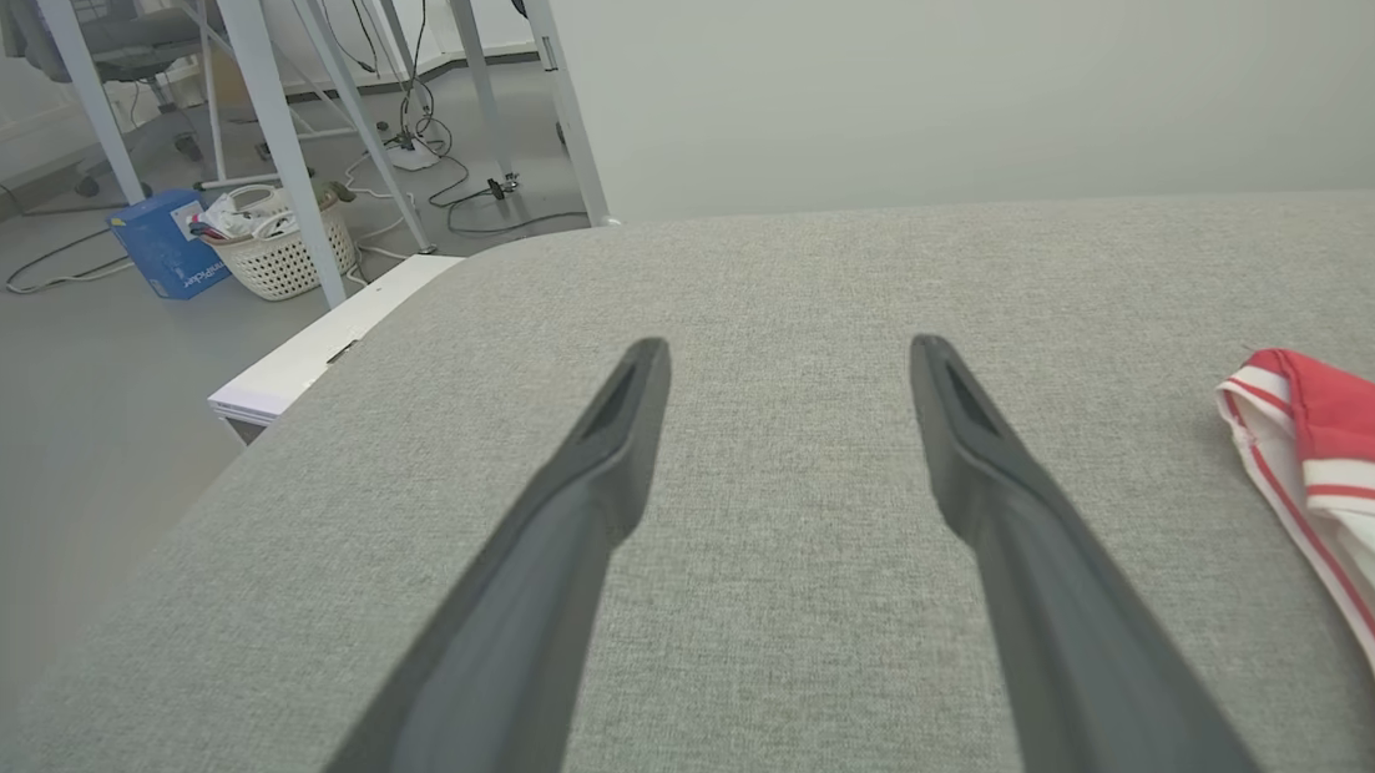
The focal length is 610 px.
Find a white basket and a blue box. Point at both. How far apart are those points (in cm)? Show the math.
White basket: at (269, 262), depth ≈ 118.1 cm
Blue box: at (175, 258), depth ≈ 127.1 cm
Gap across the image ≈ 29.9 cm
Depth gap = 127.1 − 118.1 = 9.0 cm
Distance = √(gap across the image² + depth gap²) = √(29.9² + 9.0²) = 31.2 cm
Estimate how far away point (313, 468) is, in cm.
28.6
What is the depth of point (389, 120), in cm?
221.3
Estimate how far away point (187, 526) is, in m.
0.28
